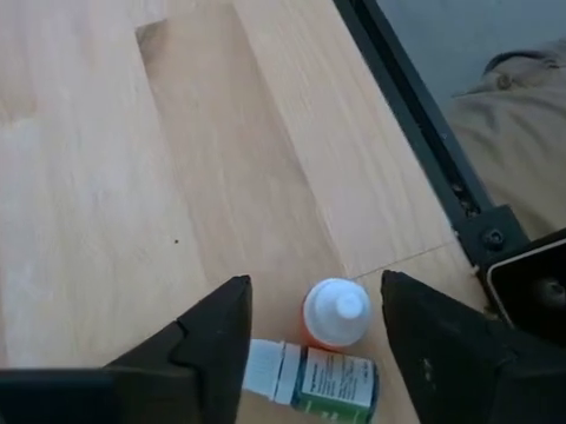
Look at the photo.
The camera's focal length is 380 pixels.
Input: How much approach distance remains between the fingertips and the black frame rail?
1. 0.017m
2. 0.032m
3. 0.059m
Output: 3
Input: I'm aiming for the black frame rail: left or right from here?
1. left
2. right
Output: 2
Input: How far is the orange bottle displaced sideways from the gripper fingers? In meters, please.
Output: 0.004m right
